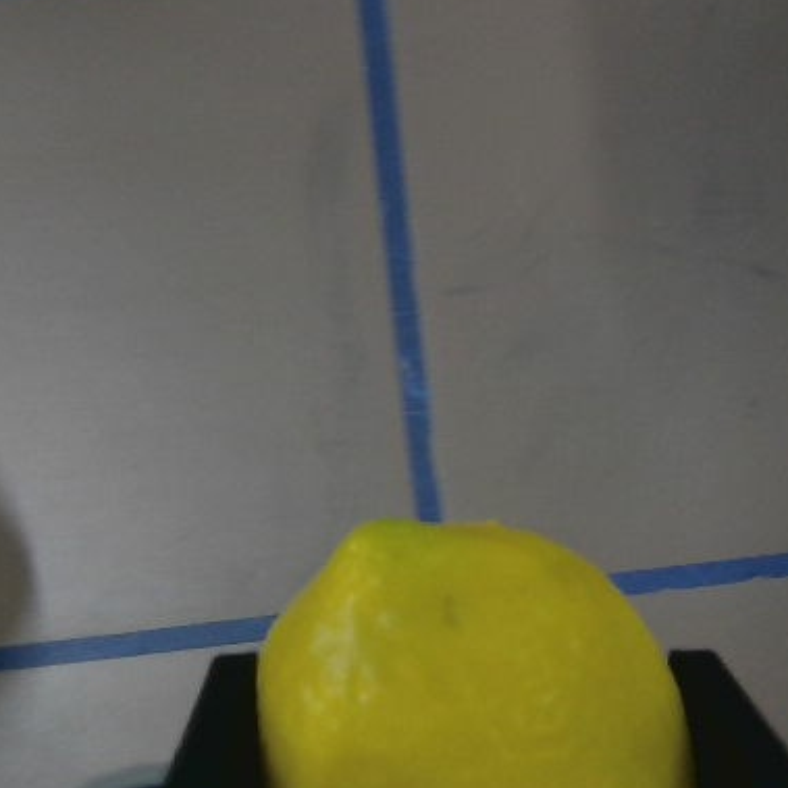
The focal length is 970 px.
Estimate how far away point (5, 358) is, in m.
0.338
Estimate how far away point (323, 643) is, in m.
0.137
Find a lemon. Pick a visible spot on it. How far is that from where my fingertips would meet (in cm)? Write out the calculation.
Where the fingertips would meet: pixel (462, 697), depth: about 16.0 cm
Lemon: pixel (466, 691), depth: about 12.8 cm
Ahead = object depth - fingertip depth = 12.8 - 16.0 = -3.2 cm
Right of the fingertips: about -0.2 cm
Down from the fingertips: about -1.2 cm
Distance = sqrt(ahead^2 + right^2 + down^2) = sqrt((-3.2)^2 + (-0.2)^2 + (-1.2)^2) = 3.4 cm
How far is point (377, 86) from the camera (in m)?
0.326
